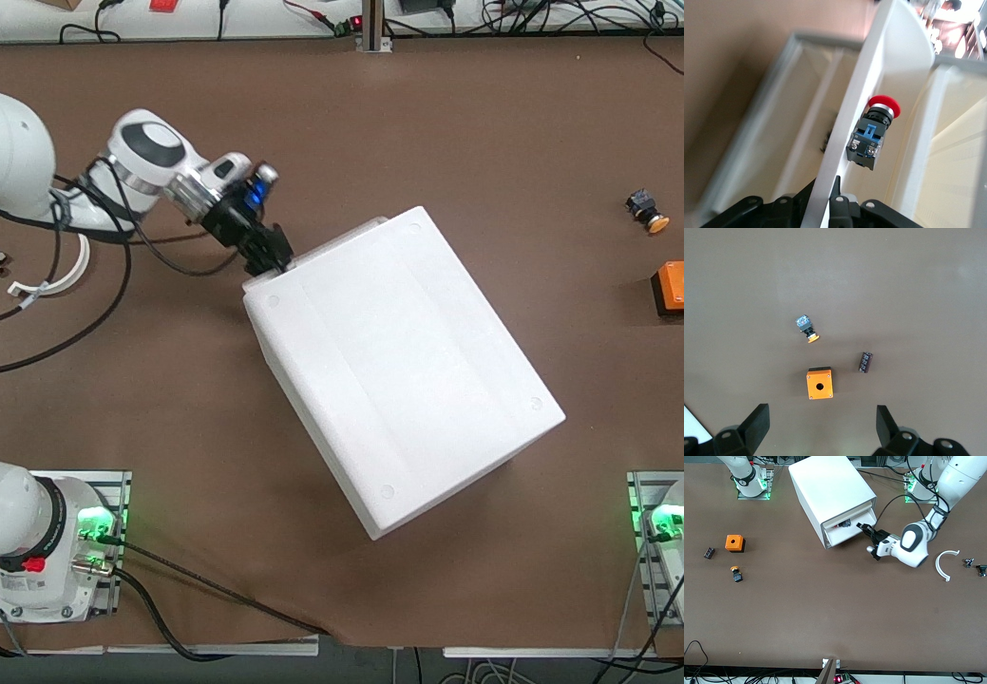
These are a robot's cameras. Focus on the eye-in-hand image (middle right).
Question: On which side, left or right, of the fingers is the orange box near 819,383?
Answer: For the orange box near 819,383, it's left.

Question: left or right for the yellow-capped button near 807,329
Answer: From what I can see, left.

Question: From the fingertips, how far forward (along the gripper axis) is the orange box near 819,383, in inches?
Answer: Something like 14.9 in.

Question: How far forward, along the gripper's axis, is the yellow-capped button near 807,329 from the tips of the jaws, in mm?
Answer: 387 mm more.

